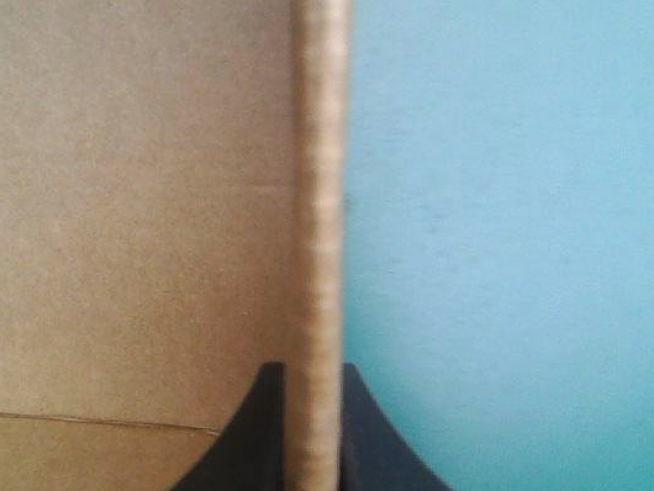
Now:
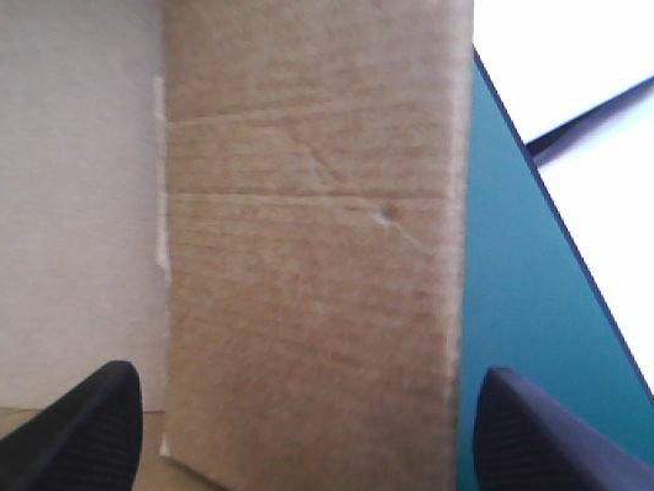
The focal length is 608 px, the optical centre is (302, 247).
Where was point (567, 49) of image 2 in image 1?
out of view
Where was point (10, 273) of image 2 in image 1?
[610, 126]
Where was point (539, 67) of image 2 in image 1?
out of view
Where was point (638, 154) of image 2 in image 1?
out of view
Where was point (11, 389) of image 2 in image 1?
[569, 208]
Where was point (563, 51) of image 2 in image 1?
out of view
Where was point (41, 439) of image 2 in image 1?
on the gripper
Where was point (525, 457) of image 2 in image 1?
on the gripper
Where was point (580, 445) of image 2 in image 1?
on the gripper
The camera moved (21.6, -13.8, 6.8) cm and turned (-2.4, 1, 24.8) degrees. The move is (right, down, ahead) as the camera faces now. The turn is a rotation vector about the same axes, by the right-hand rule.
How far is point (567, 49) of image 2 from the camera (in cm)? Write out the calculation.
Match in image 1: out of view, so can't triangulate
Depth ≈ 33.9 cm
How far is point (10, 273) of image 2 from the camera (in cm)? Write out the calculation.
Match in image 1: (610, 126)
Lens distortion: small
Corrected for the turn = (610, 126) rotated by (2.4, -1, -24.8) degrees = (516, -16)
Shift in x = 516 - 10 = 506 px
Pixels from centre = 516 - 302 = 214 px
Depth = (focal length * move right - pixels from centre * move ahead) / shift = (608 * 21.6 - 214 * 6.8) / 506 = (13132.8 - 1455.2) / 506 = 11677.6 / 506 = 23.1 cm
